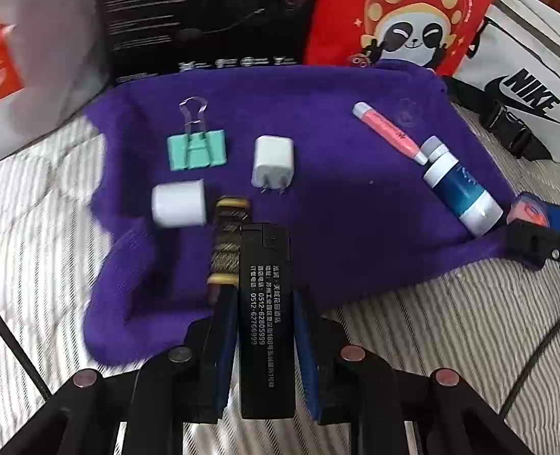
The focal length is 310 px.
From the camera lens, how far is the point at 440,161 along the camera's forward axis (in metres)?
0.237

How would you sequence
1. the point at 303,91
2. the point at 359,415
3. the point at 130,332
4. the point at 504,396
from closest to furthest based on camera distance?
the point at 359,415 → the point at 130,332 → the point at 504,396 → the point at 303,91

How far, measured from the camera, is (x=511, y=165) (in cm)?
32.3

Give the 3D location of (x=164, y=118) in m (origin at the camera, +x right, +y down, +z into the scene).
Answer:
(-0.097, -0.092, 0.241)

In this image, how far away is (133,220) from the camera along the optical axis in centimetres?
16.9

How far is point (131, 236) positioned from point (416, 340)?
7.80 inches

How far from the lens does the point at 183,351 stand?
3.05 inches

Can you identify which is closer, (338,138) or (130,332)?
(130,332)

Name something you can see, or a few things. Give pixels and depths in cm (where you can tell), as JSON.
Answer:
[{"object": "green binder clip", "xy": [197, 151], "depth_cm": 22.5}, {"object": "black lighter", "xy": [266, 309], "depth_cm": 11.6}, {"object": "purple towel", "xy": [320, 166], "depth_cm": 25.2}, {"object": "white roll", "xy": [177, 203], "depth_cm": 18.6}, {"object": "pink tube", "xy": [387, 128], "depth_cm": 27.6}, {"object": "white Nike bag", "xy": [539, 84]}]

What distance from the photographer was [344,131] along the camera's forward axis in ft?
0.911

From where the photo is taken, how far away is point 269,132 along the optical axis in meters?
0.262

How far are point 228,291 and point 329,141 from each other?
0.637 feet

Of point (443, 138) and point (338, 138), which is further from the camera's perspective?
point (443, 138)

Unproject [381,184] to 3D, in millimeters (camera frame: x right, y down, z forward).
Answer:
(86, -36, 254)

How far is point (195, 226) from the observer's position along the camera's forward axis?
0.681ft

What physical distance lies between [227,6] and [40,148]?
220mm

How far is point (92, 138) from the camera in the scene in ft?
0.786

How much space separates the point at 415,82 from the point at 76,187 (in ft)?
1.157
